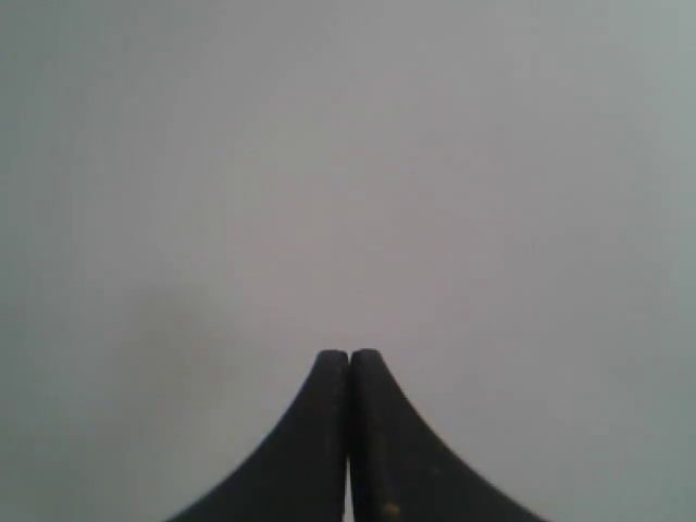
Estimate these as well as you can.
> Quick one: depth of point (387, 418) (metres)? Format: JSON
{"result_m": 0.087}
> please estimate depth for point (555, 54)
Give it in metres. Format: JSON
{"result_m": 0.371}
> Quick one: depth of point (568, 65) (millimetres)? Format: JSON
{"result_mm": 371}
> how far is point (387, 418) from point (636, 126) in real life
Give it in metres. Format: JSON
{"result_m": 0.359}
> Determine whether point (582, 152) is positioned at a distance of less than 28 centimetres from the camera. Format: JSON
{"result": false}
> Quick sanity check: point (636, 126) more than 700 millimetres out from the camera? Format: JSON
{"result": false}
